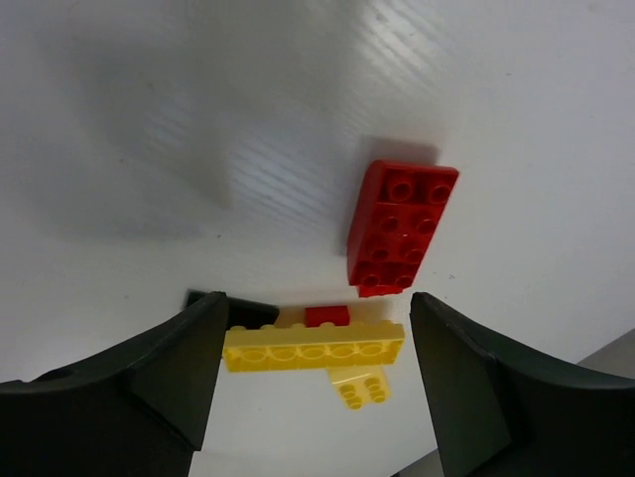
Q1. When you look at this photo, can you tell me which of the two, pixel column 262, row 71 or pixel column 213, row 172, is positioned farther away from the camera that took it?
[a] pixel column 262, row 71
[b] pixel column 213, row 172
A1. b

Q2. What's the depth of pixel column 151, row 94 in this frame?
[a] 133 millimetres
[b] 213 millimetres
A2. a

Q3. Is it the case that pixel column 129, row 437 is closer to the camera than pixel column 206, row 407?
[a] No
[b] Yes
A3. b

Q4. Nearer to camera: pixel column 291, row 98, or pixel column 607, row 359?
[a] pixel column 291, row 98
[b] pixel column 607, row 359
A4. a

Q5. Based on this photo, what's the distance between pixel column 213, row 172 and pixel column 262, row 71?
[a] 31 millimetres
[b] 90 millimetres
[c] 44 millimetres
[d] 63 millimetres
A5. c

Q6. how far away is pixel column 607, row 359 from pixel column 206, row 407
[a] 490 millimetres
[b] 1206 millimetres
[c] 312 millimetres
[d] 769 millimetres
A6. c

